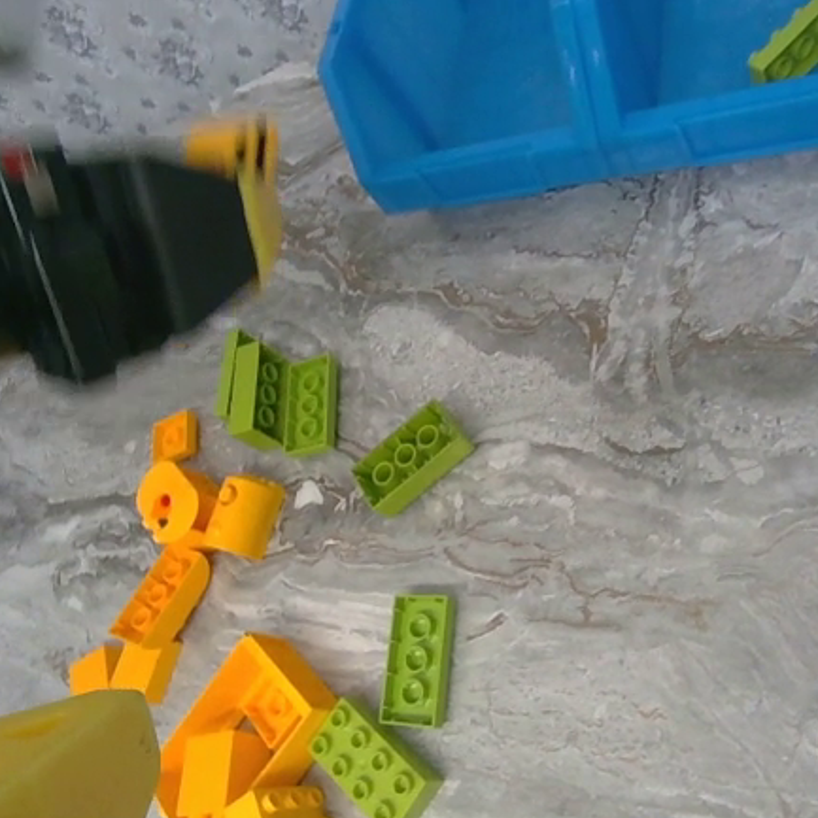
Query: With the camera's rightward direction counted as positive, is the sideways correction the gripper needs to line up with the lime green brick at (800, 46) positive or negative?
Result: Positive.
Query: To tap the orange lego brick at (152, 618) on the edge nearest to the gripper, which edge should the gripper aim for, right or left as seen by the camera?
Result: Right.
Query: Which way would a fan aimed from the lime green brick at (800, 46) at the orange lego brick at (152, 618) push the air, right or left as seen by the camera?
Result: Left.
